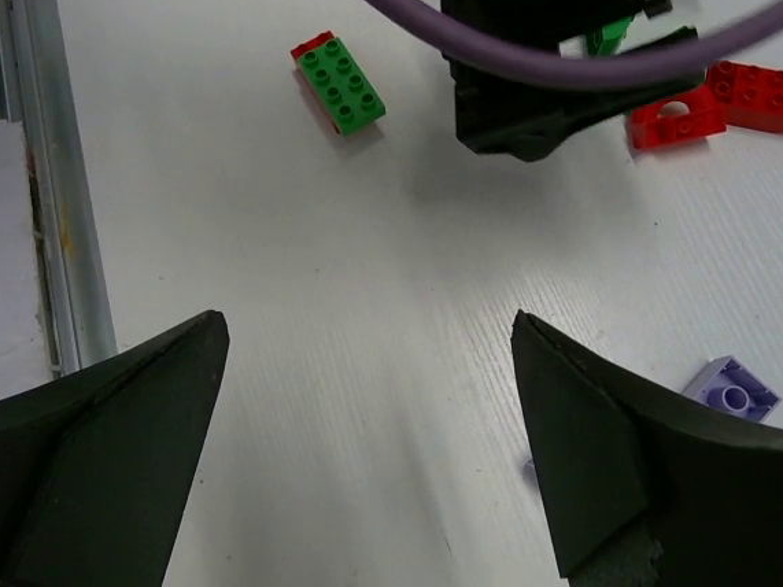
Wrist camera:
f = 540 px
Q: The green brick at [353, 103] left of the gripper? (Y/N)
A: Y.
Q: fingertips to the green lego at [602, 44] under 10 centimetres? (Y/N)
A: N.
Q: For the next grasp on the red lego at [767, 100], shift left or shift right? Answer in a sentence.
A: Relative to the end effector, the red lego at [767, 100] falls on the right.
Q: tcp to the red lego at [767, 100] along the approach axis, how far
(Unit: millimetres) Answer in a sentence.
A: Moving straight along its axis, the tool tip reaches the level of the red lego at [767, 100] after 201 millimetres.
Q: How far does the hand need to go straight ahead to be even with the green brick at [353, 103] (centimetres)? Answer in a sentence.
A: Moving straight along its axis, the tool tip reaches the level of the green brick at [353, 103] after 21.0 centimetres.
